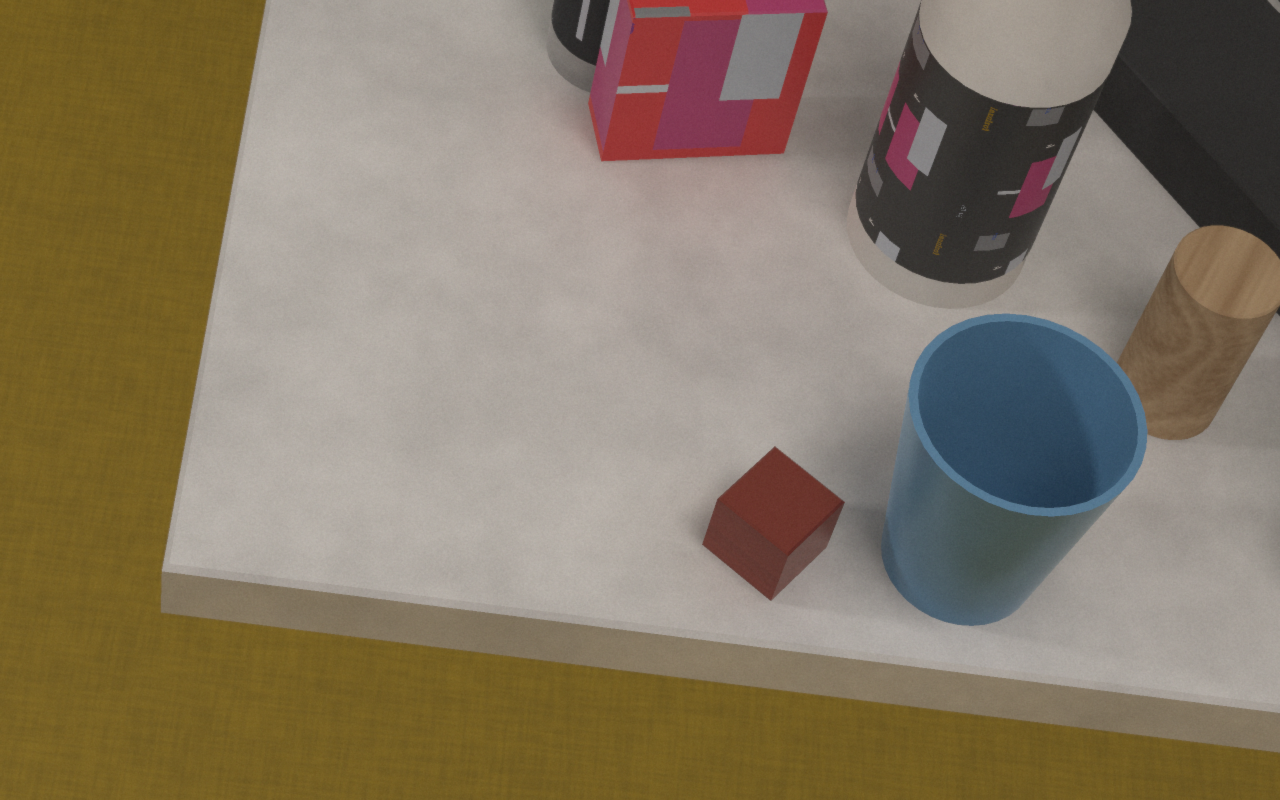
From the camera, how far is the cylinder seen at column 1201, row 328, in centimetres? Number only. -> 90
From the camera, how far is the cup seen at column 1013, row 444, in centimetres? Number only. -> 90
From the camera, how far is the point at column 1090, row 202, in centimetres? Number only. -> 101
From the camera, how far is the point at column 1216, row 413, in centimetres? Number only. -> 95
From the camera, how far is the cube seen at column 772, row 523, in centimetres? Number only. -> 87
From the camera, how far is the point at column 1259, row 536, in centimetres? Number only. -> 93
